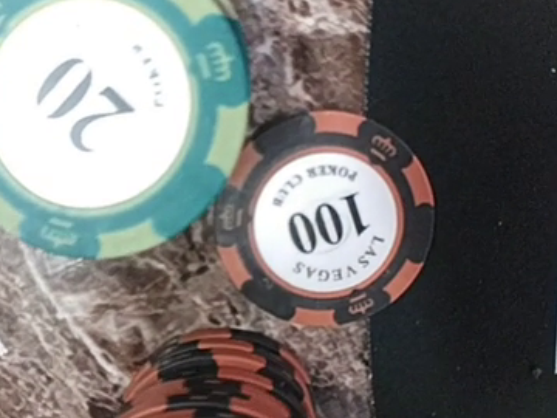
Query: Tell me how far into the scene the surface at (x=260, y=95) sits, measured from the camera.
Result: ~3.6 in
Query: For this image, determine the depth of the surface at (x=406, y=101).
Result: ~3.6 in
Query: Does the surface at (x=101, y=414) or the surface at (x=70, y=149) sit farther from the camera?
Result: the surface at (x=101, y=414)
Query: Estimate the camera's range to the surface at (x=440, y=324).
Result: ~4.1 in
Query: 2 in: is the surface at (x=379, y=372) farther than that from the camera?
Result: yes
